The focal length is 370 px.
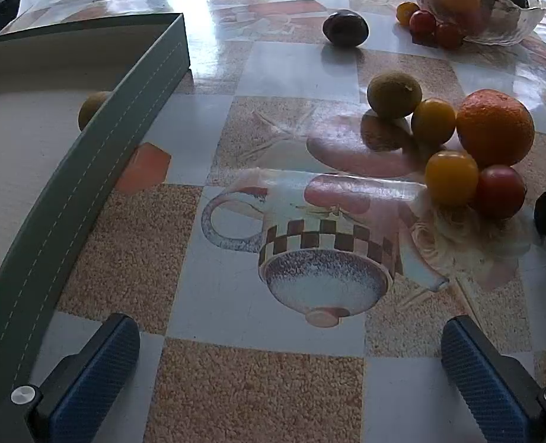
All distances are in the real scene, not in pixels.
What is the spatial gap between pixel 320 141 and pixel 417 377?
0.108 m

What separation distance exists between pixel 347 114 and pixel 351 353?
116 mm

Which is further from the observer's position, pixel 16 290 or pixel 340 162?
pixel 340 162

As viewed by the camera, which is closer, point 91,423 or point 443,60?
point 91,423

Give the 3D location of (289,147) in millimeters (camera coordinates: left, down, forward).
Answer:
(-7, -33, 161)

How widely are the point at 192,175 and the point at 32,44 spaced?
18.2 centimetres

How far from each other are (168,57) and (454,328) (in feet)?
0.577

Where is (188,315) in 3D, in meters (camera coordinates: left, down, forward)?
(0.029, 0.032, 0.118)

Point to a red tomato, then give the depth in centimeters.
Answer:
(500,192), 12.5 centimeters

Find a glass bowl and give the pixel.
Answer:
[517,17]

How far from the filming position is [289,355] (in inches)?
4.33

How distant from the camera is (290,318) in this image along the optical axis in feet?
0.383

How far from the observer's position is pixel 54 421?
6.0 centimetres

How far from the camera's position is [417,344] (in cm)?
10.9

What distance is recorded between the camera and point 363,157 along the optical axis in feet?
0.514

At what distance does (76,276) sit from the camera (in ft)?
0.415

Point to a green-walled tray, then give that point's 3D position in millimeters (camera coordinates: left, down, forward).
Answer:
(121, 116), at (65, -44, 142)

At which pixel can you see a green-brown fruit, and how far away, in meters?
(393, 94), 0.155 meters

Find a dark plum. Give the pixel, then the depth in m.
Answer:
(345, 28), 0.200 m

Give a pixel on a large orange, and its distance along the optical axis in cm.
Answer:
(494, 128), 13.3 cm

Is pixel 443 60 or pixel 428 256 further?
pixel 443 60

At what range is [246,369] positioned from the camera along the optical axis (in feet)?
0.354

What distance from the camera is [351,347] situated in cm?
11.1
